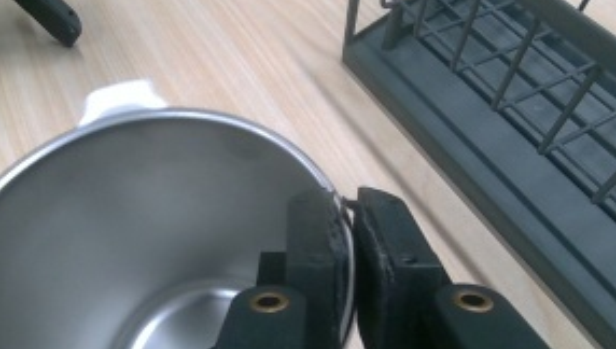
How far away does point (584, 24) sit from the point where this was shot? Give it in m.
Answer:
around 0.148 m
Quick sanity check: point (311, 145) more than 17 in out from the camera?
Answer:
no
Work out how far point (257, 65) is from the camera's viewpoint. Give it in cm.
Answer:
around 28.1 cm
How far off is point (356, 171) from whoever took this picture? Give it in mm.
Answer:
around 238 mm
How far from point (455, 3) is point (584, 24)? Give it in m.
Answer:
around 0.128 m
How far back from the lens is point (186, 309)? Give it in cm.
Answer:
around 18.0 cm
